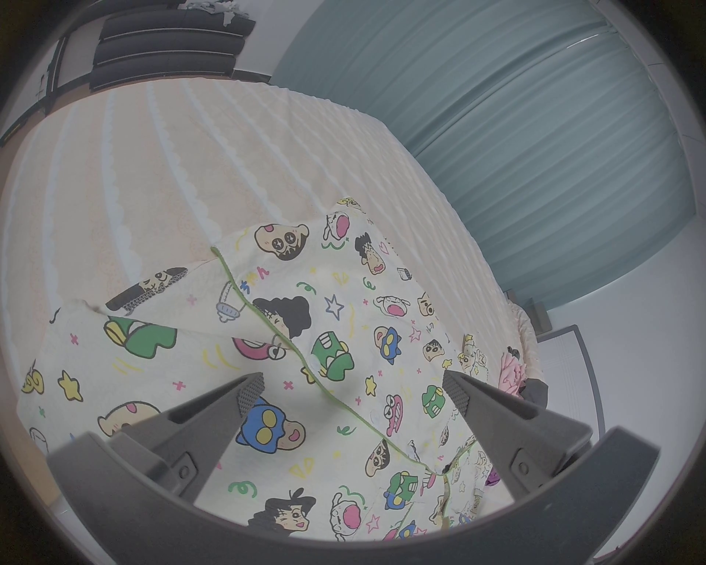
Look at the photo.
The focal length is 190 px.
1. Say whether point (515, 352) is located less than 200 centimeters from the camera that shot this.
Yes
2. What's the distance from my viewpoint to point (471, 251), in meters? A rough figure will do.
Approximately 0.83 meters.
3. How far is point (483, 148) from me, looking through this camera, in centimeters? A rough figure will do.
That's 93 centimeters.
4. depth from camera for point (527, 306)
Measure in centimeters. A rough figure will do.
Close to 131 centimeters.
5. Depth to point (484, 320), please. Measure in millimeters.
Roughly 549 millimeters from the viewpoint.
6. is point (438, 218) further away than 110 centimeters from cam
No
